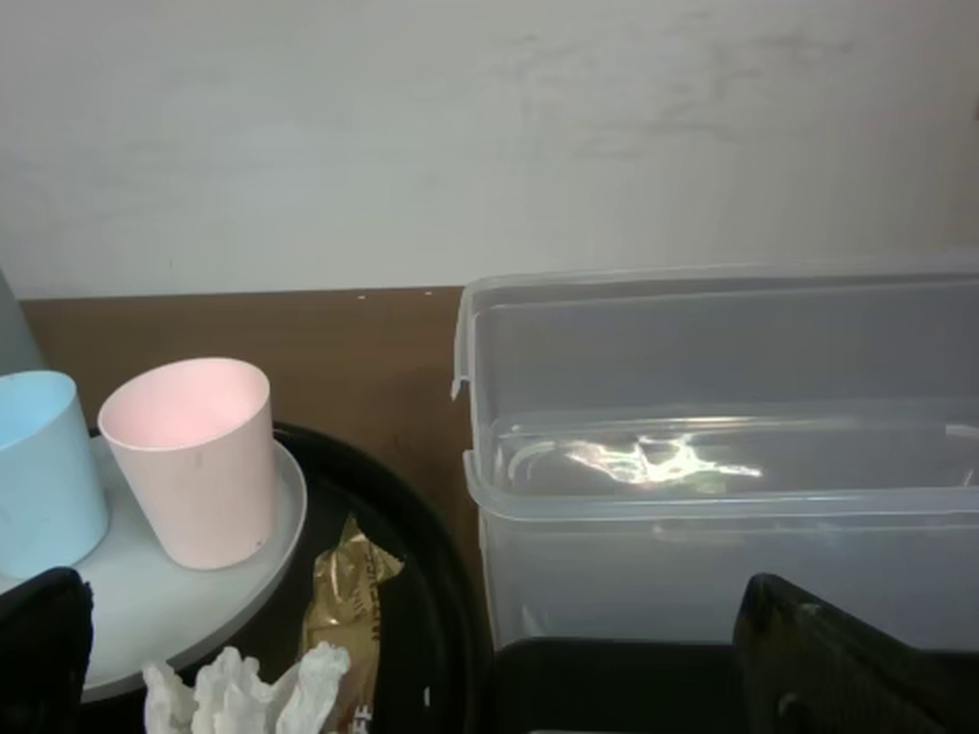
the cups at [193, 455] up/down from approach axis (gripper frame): 3 in down
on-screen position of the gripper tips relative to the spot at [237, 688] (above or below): above
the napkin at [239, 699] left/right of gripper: left
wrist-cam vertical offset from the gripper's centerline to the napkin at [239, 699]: 5 in down
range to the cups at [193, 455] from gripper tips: 8 in
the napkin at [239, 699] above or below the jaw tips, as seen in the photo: below
